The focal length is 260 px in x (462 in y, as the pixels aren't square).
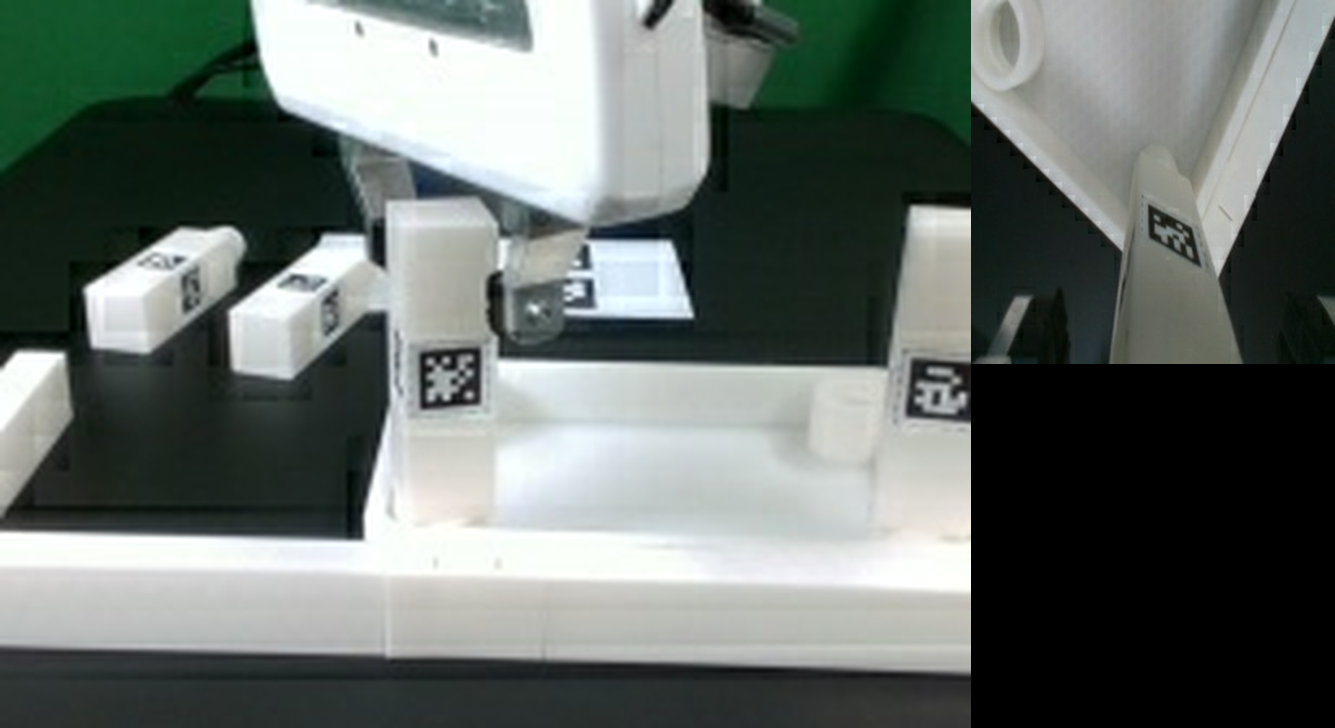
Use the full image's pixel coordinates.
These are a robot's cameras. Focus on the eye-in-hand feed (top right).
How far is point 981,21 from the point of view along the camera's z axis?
13.8cm

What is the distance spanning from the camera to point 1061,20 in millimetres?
158

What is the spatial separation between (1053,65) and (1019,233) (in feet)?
0.237

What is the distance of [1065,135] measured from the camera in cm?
17.0

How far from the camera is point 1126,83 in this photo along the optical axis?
16.6 centimetres

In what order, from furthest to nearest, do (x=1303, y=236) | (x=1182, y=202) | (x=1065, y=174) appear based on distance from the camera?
(x=1303, y=236)
(x=1065, y=174)
(x=1182, y=202)

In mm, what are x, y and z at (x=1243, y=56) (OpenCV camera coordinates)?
(55, -43, 160)

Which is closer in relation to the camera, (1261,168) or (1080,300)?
(1261,168)

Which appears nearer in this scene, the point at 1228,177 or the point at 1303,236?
the point at 1228,177

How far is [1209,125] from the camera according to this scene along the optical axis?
173 mm

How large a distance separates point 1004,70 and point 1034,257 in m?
0.077

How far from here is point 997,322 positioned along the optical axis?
7.62 inches

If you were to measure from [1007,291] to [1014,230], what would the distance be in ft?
0.095

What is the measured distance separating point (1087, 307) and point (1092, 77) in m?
0.097

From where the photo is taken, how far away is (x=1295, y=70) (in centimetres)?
14.2

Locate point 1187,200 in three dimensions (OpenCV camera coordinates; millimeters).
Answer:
(16, 6, 130)

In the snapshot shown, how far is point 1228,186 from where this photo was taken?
15.3 cm
